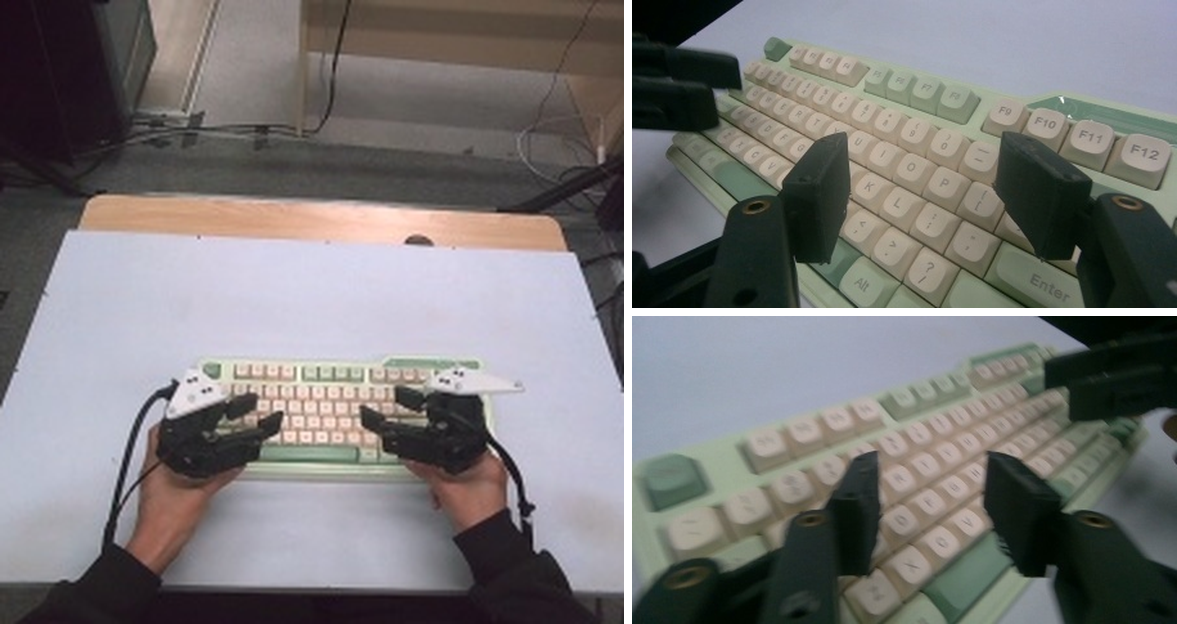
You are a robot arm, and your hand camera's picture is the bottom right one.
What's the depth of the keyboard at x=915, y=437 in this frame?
0.159 m or so.
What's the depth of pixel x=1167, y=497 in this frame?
0.246 m or so.
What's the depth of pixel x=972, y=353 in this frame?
0.327 m or so.
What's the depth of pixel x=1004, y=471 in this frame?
0.090 m or so.
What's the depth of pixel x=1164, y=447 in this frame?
0.300 m or so.
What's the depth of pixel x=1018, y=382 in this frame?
0.243 m or so.
